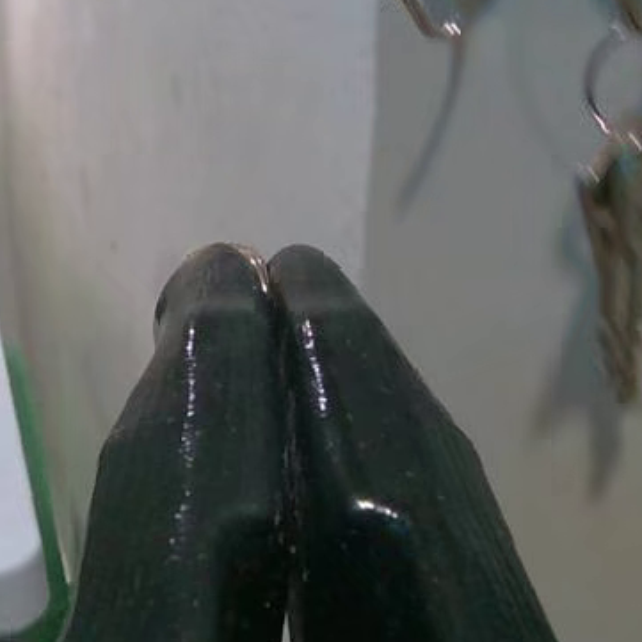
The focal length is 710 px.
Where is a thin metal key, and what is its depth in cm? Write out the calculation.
Position in the image: (623, 191)
Edge pixels: (602, 349), (635, 120)
Apparent size = sqrt((635 - 602)^2 + (349 - 120)^2) = 231 px
Physical size: about 4.8 cm
Distance from the camera = focal length * physical size / apparent size = 710 * 4.8 / 231 = 14.8 cm
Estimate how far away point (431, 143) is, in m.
0.207
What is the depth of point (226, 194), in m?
0.392
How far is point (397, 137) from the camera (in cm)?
22.4
